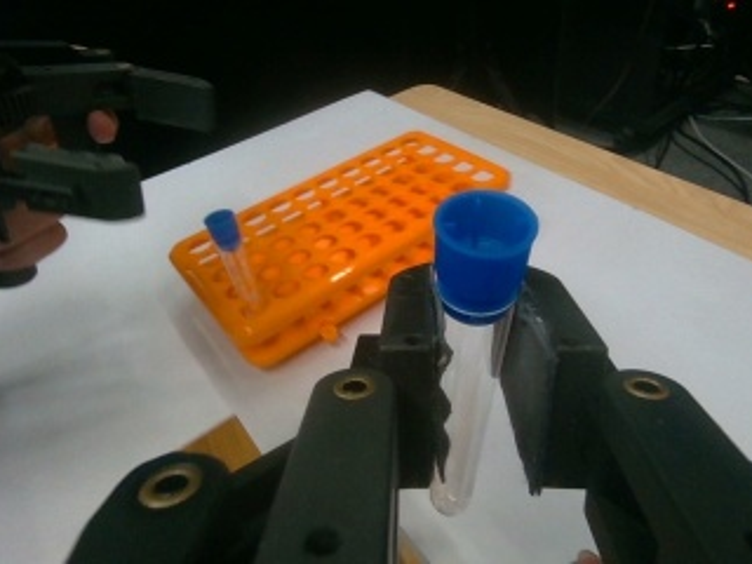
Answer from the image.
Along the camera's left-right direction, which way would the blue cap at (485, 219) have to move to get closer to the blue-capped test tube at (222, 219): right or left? Left
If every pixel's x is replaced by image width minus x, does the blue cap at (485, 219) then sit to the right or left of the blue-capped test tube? Left
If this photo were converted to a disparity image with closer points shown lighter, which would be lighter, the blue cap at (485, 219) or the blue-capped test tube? The blue cap
